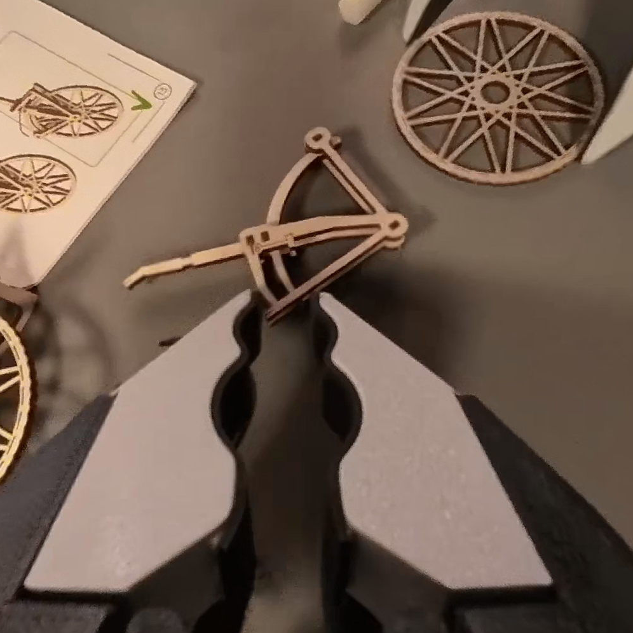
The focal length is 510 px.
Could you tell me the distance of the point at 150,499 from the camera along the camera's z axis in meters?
0.07

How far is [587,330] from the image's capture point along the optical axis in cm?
15.1

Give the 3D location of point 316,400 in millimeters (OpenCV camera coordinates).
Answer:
(0, 25, 146)

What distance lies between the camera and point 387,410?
92 millimetres

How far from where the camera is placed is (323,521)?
135 mm

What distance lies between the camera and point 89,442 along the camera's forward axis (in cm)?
8.2

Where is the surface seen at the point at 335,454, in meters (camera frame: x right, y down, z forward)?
(0.005, 0.039, 0.141)

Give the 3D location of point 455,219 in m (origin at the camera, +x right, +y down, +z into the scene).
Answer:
(0.043, -0.029, 0.164)

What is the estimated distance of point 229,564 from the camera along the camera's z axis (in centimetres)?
6.8

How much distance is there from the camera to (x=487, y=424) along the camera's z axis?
3.55 inches

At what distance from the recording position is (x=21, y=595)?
0.06m

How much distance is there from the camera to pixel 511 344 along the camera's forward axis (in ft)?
0.49
